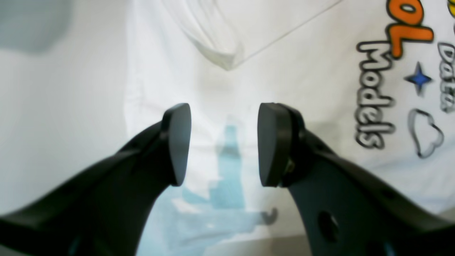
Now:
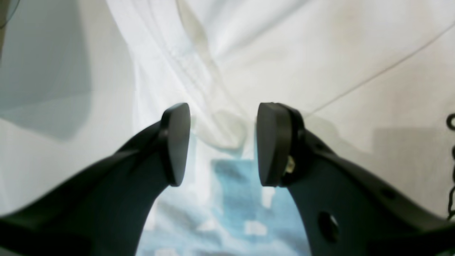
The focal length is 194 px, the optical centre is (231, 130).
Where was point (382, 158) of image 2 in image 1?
[325, 67]
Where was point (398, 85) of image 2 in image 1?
[337, 20]
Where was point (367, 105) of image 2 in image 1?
[319, 32]
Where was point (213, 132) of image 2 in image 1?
[212, 45]
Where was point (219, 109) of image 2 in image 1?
[217, 25]
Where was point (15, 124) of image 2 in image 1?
out of view
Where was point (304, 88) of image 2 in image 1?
[281, 15]
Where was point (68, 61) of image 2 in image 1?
out of view
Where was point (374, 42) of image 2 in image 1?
out of view
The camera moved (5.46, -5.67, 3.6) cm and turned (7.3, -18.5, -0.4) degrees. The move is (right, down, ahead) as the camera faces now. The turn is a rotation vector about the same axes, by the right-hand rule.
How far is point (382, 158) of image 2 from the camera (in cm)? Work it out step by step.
Same point in image 1: (325, 67)
Lens distortion: small
Without the rotation = (325, 67) rotated by (-7.3, 18.5, 0.4) degrees = (415, 82)
Disparity in y = 82 − 158 = -76 px
Pixels from centre = 82 − 130 = -48 px
Depth = (focal length × move down − pixels from centre × move ahead) ÷ disparity = (194 × (-5.67) − (-48) × 3.6) ÷ (-76) = (-1099.98 − (-172.8)) ÷ (-76) = -927.18 ÷ (-76) = 12.2 cm
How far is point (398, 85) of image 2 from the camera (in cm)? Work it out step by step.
Same point in image 1: (337, 20)
Lens distortion: small
Without the rotation = (337, 20) rotated by (-7.3, 18.5, 0.4) degrees = (428, 27)
Disparity in y = 27 − 85 = -58 px
Pixels from centre = 27 − 130 = -103 px
Depth = (focal length × move down − pixels from centre × move ahead) ÷ disparity = (194 × (-5.67) − (-103) × 3.6) ÷ (-58) = (-1099.98 − (-370.8)) ÷ (-58) = -729.18 ÷ (-58) = 12.6 cm
